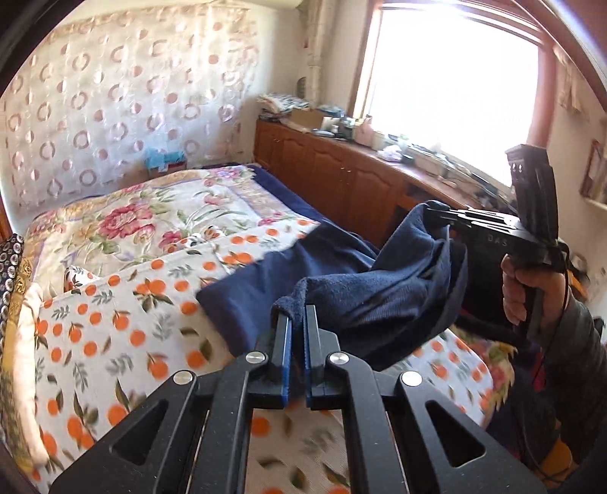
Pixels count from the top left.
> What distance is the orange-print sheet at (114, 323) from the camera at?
Looks like 21.0 centimeters.
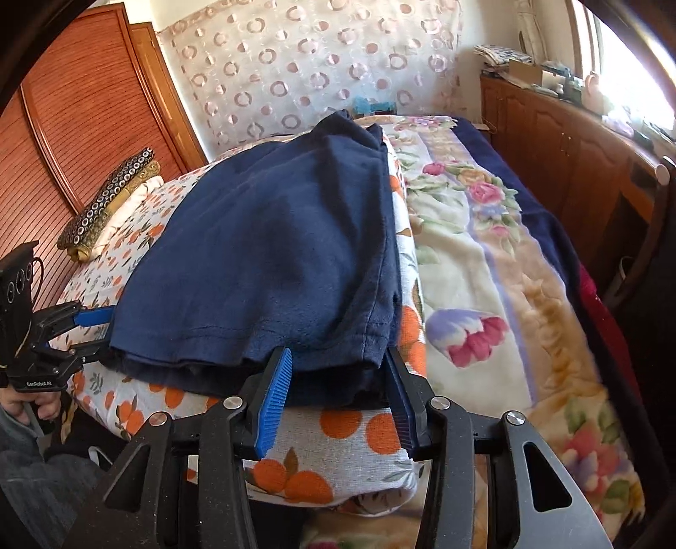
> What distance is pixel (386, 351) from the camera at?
Looks like 10.7 centimeters.
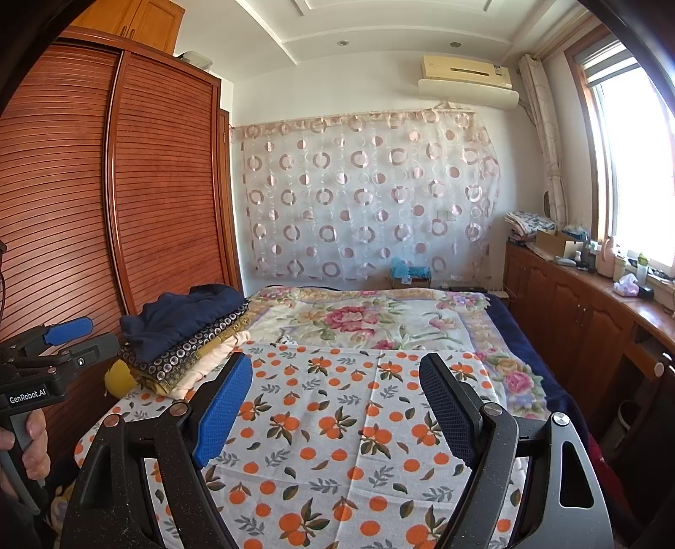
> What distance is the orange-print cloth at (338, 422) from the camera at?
Looks like 39.0 centimeters.
